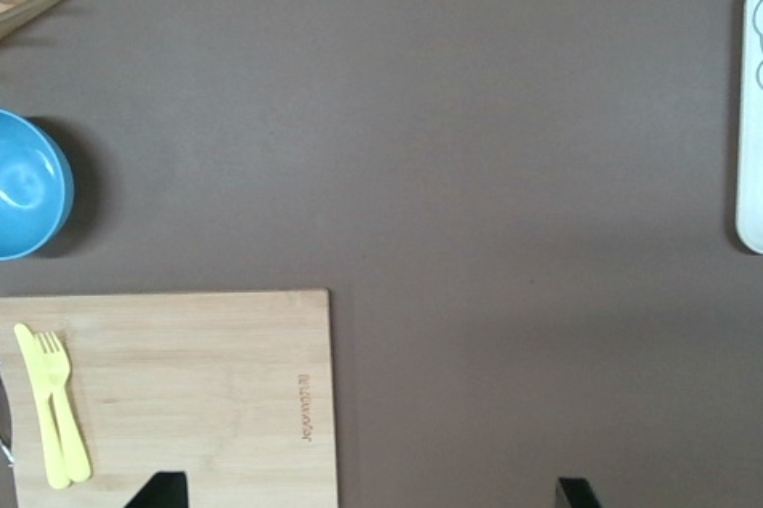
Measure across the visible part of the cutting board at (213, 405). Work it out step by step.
Physical span: about 32.4 cm
Edges: (9, 411), (332, 403)
Apparent span = sqrt((332 - 9)^2 + (411 - 403)^2) = 323 px
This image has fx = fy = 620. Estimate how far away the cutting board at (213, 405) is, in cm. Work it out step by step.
Depth = focal length * physical span / apparent span = 620 * 32.4 / 323 = 62.2 cm
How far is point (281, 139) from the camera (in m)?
0.59
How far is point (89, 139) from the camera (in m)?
0.59
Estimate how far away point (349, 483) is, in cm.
64.5
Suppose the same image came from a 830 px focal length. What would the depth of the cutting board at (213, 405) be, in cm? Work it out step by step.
Depth = focal length * physical span / apparent span = 830 * 32.4 / 323 = 83.3 cm
